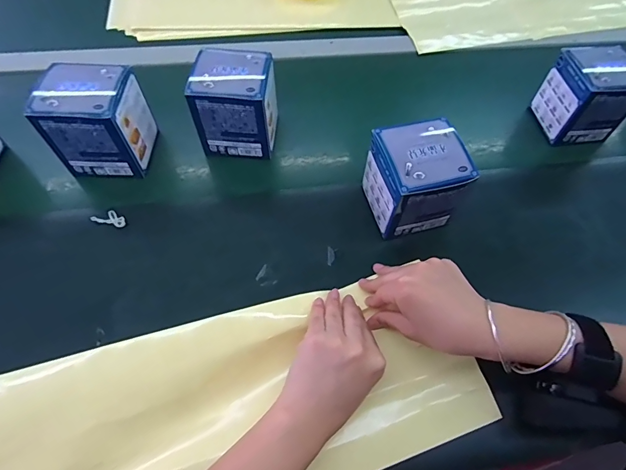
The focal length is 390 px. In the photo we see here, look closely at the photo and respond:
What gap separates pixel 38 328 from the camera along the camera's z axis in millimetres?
383

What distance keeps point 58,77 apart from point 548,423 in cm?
57.6

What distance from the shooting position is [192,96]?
16.48 inches

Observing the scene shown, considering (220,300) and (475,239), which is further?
(475,239)

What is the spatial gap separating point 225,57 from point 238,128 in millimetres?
79

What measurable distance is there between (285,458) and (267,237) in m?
0.226

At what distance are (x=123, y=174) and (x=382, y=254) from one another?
307mm

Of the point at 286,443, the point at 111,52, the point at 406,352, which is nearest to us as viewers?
the point at 286,443

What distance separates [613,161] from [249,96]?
0.480 metres

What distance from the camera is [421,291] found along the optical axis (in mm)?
312

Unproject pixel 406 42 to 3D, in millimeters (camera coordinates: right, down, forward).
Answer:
(148, -304, 612)

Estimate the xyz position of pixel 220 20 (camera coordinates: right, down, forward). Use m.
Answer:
(-0.149, -0.347, 0.647)

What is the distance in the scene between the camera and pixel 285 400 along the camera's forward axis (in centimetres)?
29.3

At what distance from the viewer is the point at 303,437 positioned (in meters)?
0.284

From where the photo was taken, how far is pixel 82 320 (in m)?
0.386

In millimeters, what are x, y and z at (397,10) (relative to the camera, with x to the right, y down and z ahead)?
(143, -378, 654)

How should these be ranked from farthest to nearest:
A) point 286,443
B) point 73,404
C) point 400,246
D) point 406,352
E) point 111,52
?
1. point 111,52
2. point 400,246
3. point 406,352
4. point 73,404
5. point 286,443

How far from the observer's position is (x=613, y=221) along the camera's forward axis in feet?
1.428

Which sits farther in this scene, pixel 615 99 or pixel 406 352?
pixel 615 99

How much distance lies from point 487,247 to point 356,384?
0.252m

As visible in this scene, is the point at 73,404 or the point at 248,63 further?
the point at 248,63

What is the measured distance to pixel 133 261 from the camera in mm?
414

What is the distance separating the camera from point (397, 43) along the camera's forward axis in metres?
0.613
